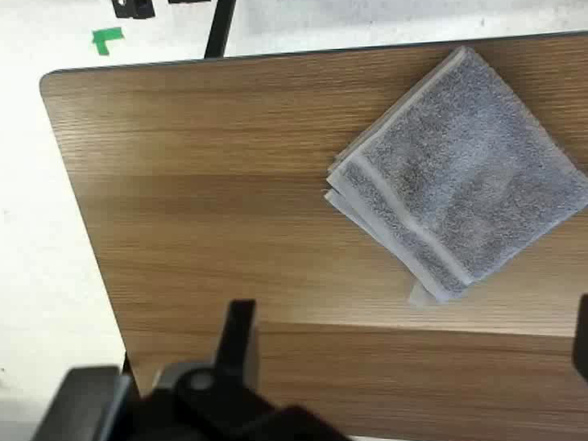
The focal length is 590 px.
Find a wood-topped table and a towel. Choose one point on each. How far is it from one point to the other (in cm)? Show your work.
Wood-topped table: at (191, 228), depth ~ 62.1 cm
Towel: at (482, 173), depth ~ 49.1 cm
Gap in the image plane ~ 27.3 cm
Depth gap = 62.1 - 49.1 = 13.0 cm
Distance = sqrt(gap in the image plane**2 + depth gap**2) = sqrt(27.3**2 + 13.0**2) = 30.2 cm
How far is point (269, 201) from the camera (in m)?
0.582
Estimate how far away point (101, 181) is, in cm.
61.4
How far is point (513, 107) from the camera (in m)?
0.455
